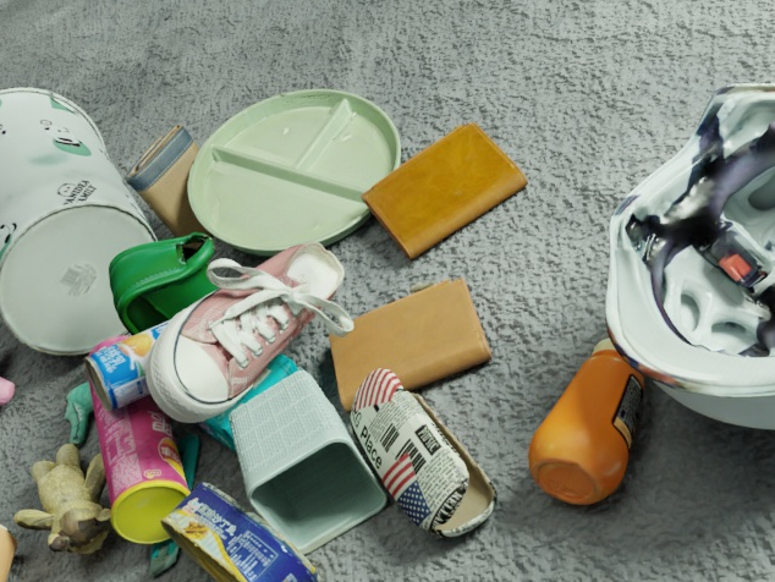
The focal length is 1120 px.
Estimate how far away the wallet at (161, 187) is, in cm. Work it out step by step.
Edge pixels: (176, 124), (176, 237)
True span across the line of sight: about 12.5 cm
Apparent span = 237 - 124 = 113 px
Depth = focal length * true span / apparent span = 1120 * 12.5 / 113 = 123.9 cm
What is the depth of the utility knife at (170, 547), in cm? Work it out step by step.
Edge pixels: (191, 427), (159, 577)
True span across the line of sight: about 13.8 cm
Apparent span = sqrt((191 - 159)^2 + (577 - 427)^2) = 153 px
Depth = focal length * true span / apparent span = 1120 * 13.8 / 153 = 101.0 cm
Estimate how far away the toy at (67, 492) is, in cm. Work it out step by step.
Edge pixels: (67, 443), (67, 551)
True span across the line of sight: about 10.2 cm
Apparent span = 551 - 443 = 108 px
Depth = focal length * true span / apparent span = 1120 * 10.2 / 108 = 105.8 cm
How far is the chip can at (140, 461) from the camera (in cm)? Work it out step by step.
Edge pixels: (132, 402), (156, 542)
True span across the line of sight: about 12.9 cm
Apparent span = sqrt((156 - 132)^2 + (542 - 402)^2) = 142 px
Depth = focal length * true span / apparent span = 1120 * 12.9 / 142 = 101.7 cm
